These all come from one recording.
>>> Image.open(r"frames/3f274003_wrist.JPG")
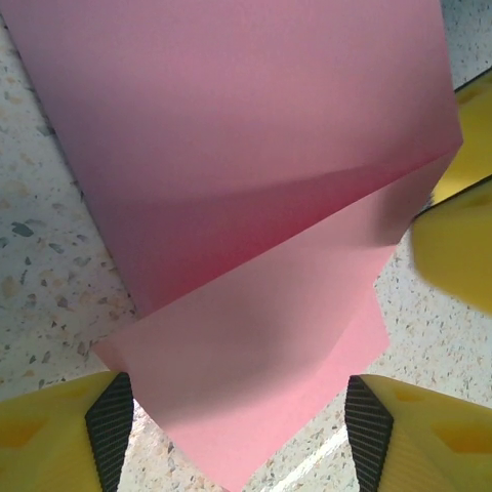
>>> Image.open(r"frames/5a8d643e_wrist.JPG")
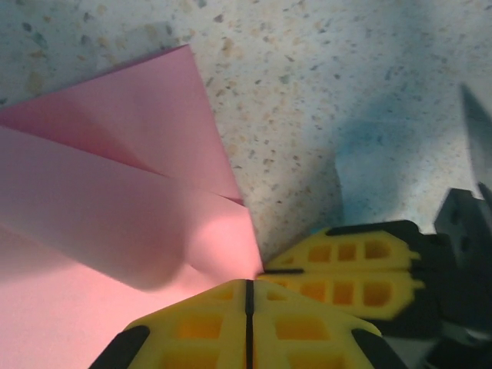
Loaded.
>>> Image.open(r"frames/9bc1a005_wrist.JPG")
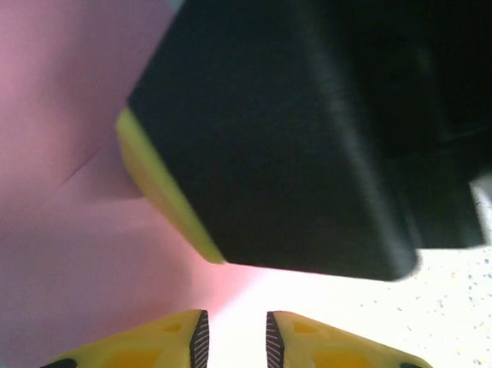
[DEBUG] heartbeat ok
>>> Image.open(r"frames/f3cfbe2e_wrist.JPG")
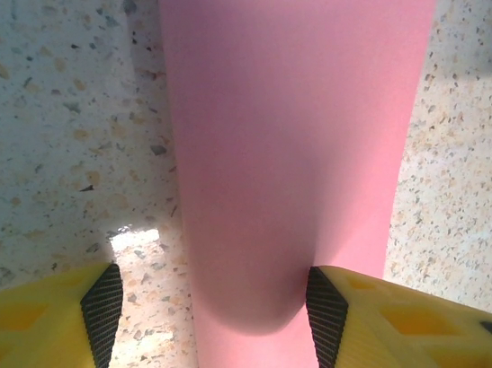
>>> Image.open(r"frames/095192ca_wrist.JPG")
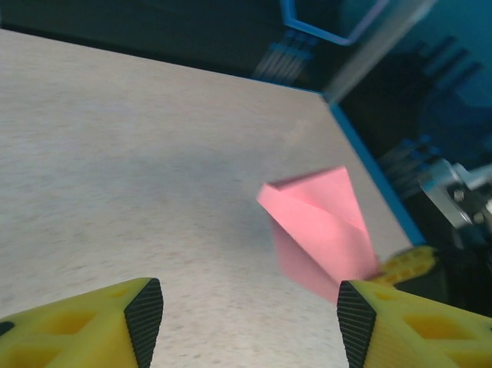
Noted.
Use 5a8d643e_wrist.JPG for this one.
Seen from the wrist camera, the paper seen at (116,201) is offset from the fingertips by 1.6 inches left.
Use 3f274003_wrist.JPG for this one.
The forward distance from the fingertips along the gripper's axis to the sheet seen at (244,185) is 1.6 inches.
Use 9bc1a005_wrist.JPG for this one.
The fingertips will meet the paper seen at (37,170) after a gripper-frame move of 2.0 inches left, 1.7 inches up and 0.4 inches forward.
